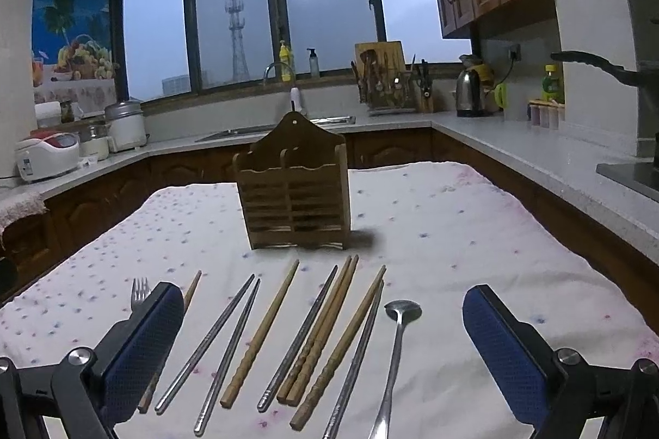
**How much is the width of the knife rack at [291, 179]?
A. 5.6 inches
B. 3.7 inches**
A

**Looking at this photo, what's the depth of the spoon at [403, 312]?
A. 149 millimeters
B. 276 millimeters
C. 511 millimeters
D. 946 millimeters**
B

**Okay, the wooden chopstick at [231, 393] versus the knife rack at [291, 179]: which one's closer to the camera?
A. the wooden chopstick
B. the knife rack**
A

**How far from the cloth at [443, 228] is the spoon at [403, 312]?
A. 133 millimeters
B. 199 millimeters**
B

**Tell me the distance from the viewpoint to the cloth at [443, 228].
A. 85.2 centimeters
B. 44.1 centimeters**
B

